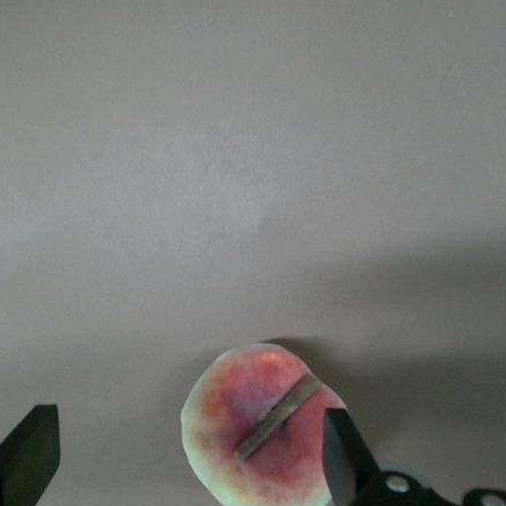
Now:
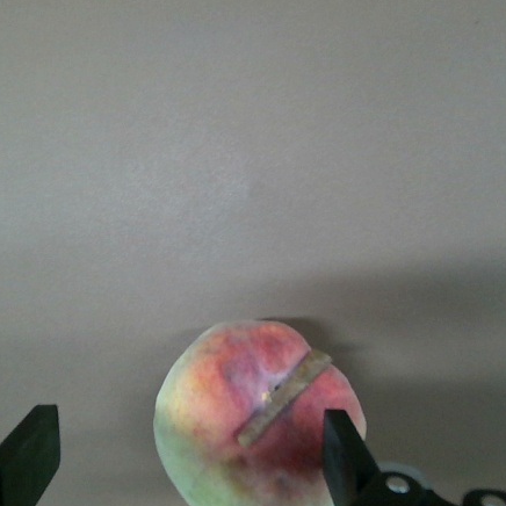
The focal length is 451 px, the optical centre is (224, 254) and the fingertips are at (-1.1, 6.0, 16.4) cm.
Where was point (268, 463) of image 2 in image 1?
[259, 474]
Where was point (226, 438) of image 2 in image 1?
[227, 452]
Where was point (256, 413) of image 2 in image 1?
[251, 433]
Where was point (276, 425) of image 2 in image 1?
[268, 443]
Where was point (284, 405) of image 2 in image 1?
[276, 426]
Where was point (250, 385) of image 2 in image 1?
[248, 409]
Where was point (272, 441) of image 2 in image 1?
[263, 456]
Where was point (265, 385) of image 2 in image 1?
[261, 408]
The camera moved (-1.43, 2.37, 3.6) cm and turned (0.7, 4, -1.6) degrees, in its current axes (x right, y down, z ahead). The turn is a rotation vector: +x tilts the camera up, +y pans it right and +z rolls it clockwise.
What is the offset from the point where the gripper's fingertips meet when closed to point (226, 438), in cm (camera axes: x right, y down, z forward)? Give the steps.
Match in image 1: (227, 452)
Lens distortion: small
Corrected for the turn = (227, 452) rotated by (-0.7, -4, 1.6) degrees = (190, 459)
Parallax in x = 190 - 226 = -36 px
Pixels from centre = 190 - 224 = -34 px
Depth = (focal length * move right - pixels from centre * move ahead) / parallax = (451 * (-1.43) - (-34) * 3.6) / (-36) = (-644.93 - (-122.4)) / (-36) = -522.53 / (-36) = 14.5 cm
Right of the camera = (x - centre x) * depth / focal length = (226 - 224) * 14.5 / 451 = 0.1 cm
Down from the camera = (y - centre y) * depth / focal length = (438 - 254) * 14.5 / 451 = 5.9 cm
From the fingertips = (right, down, depth) - fingertips = (0.1, 5.9, 14.5) - (-1.1, 6.0, 16.4) = (1.2, -0.1, -1.9) cm
If I closed now, would that point be between the fingertips? yes
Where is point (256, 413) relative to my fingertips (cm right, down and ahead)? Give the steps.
Match in image 1: (251, 433)
Lens distortion: small
Corrected for the turn = (251, 433) rotated by (-0.7, -4, 1.6) degrees = (214, 439)
Parallax in x = 214 - 256 = -42 px
Pixels from centre = 214 - 224 = -10 px
Depth = (focal length * move right - pixels from centre * move ahead) / parallax = (451 * (-1.43) - (-10) * 3.6) / (-42) = (-644.93 - (-36)) / (-42) = -608.93 / (-42) = 14.5 cm
Right of the camera = (x - centre x) * depth / focal length = (256 - 224) * 14.5 / 451 = 1.0 cm
Down from the camera = (y - centre y) * depth / focal length = (413 - 254) * 14.5 / 451 = 5.1 cm
From the fingertips = (right, down, depth) - fingertips = (1.0, 5.1, 14.5) - (-1.1, 6.0, 16.4) = (2.1, -0.9, -1.9) cm
If I closed now, would that point be between the fingertips? maybe
